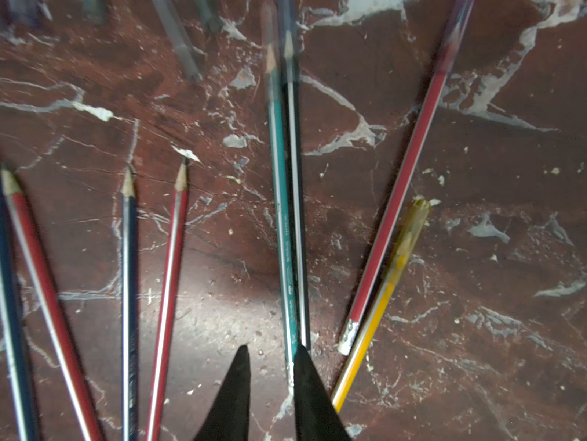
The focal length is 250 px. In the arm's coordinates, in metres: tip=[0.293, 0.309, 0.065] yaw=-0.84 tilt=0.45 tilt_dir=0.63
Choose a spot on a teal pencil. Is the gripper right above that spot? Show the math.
Teal pencil: pixel (270, 40)
Going straight down, the gripper lands at: (268, 307)
Gap right in the picture ~ 0.000 m
Gap up in the picture ~ 0.138 m
Picture right, in the arm's axes = (cos(yaw), sin(yaw)) = (cos(-0.84), sin(-0.84)) = (0.667, -0.745)
Picture up, in the arm's axes = (-sin(yaw), cos(yaw)) = (0.745, 0.667)
Move = gap right * picture right + gap up * picture up = 0.000 * (0.667, -0.745) + 0.138 * (0.745, 0.667) = (0.103, 0.092) m
Target = tip + move = (0.293, 0.309) + (0.103, 0.092) = (0.396, 0.401) m
Length of the move = sqrt(0.103**2 + 0.092**2) = 0.138 m
Lined up (within 0.02 m)? 0.138 >= 0.02, so no
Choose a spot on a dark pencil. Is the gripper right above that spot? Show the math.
Dark pencil: pixel (128, 314)
Going straight down, the gripper lands at: (268, 307)
Gap right in the picture ~ -0.078 m
Gap up in the picture ~ -0.002 m
Picture right, in the arm's axes = (cos(yaw), sin(yaw)) = (cos(-0.84), sin(-0.84)) = (0.667, -0.745)
Picture up, in the arm's axes = (-sin(yaw), cos(yaw)) = (0.745, 0.667)
Move = gap right * picture right + gap up * picture up = -0.078 * (0.667, -0.745) + (-0.002) * (0.745, 0.667) = (-0.054, 0.057) m
Target = tip + move = (0.293, 0.309) + (-0.054, 0.057) = (0.239, 0.366) m
Length of the move = sqrt((-0.054)**2 + 0.057**2) = 0.079 m
Lined up (within 0.02 m)? 0.079 >= 0.02, so no
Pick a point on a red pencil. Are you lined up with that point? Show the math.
Red pencil: pixel (21, 216)
Going straight down, the gripper lands at: (268, 307)
Gap right in the picture ~ -0.133 m
Gap up in the picture ~ 0.049 m
Picture right, in the arm's axes = (cos(yaw), sin(yaw)) = (cos(-0.84), sin(-0.84)) = (0.667, -0.745)
Picture up, in the arm's axes = (-sin(yaw), cos(yaw)) = (0.745, 0.667)
Move = gap right * picture right + gap up * picture up = -0.133 * (0.667, -0.745) + 0.049 * (0.745, 0.667) = (-0.052, 0.132) m
Target = tip + move = (0.293, 0.309) + (-0.052, 0.132) = (0.241, 0.441) m
Length of the move = sqrt((-0.052)**2 + 0.132**2) = 0.142 m
Lined up (within 0.02 m)? 0.142 >= 0.02, so no
